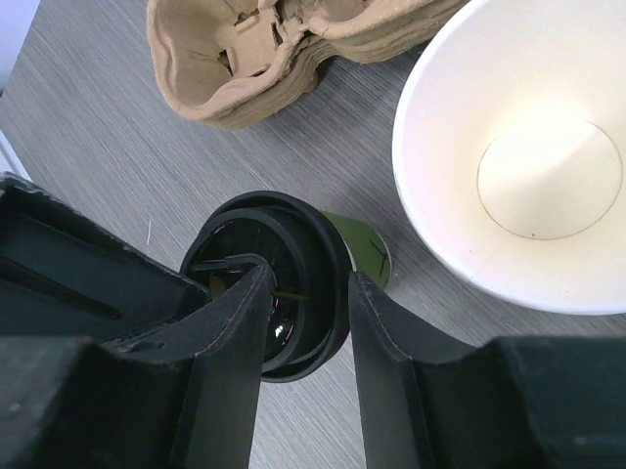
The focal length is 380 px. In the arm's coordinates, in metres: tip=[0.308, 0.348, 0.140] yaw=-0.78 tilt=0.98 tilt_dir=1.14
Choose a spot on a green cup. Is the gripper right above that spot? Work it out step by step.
Green cup: at (368, 249)
Spot straight below the gripper: (308, 280)
Offset right in the picture ≈ -0.001 m
Offset up in the picture ≈ 0.011 m
Picture right, in the arm's axes = (cos(yaw), sin(yaw)) = (cos(-0.78), sin(-0.78)) = (0.711, -0.703)
Picture up, in the arm's axes = (-sin(yaw), cos(yaw)) = (0.703, 0.711)
Move = offset right * picture right + offset up * picture up = -0.001 * (0.711, -0.703) + 0.011 * (0.703, 0.711) = (0.007, 0.009) m
New position = tip + move = (0.308, 0.348) + (0.007, 0.009) = (0.315, 0.357) m
Length of the move = sqrt(0.007^2 + 0.009^2) = 0.011 m
Lined up (within 0.02 m)? 0.011 < 0.02, so yes
